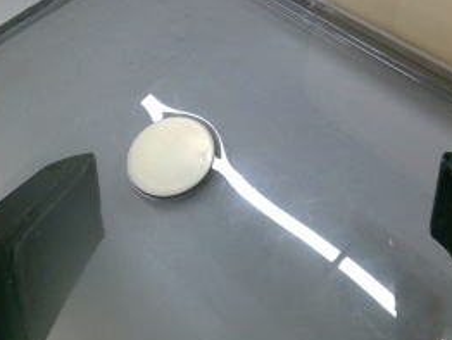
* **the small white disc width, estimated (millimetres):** 35
